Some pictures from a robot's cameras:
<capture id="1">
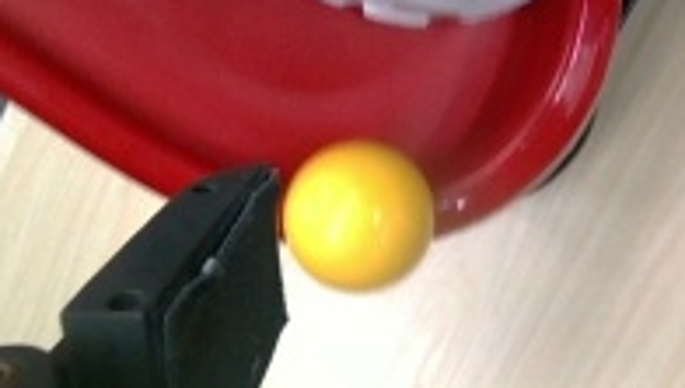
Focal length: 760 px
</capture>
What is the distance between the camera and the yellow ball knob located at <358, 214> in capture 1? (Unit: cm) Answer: About 15.2cm.
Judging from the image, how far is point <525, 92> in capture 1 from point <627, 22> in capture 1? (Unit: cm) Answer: About 32.8cm.
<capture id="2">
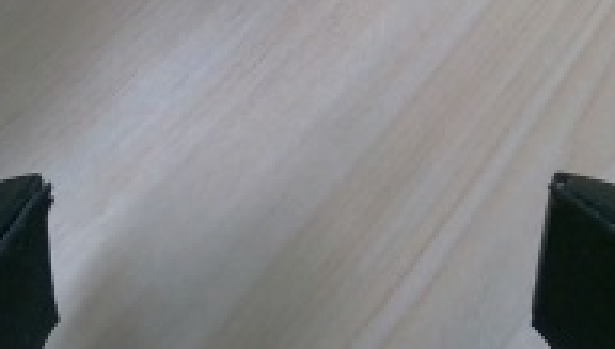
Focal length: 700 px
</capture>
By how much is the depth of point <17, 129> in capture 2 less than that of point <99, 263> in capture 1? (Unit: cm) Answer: 43.6cm.
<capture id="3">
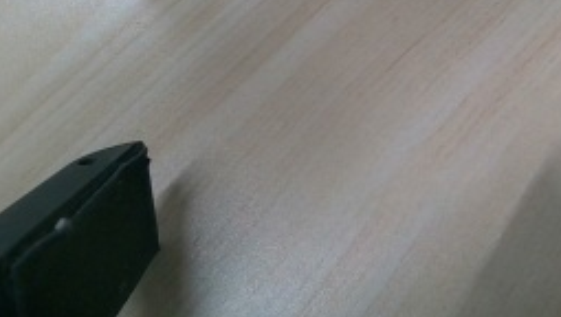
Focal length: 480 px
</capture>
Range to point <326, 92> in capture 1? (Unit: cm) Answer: About 18.5cm.
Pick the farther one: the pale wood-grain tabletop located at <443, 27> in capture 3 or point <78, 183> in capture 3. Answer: The pale wood-grain tabletop located at <443, 27> in capture 3.
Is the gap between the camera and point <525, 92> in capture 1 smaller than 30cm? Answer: Yes.
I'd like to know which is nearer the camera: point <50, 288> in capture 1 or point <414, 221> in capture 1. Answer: Point <414, 221> in capture 1.
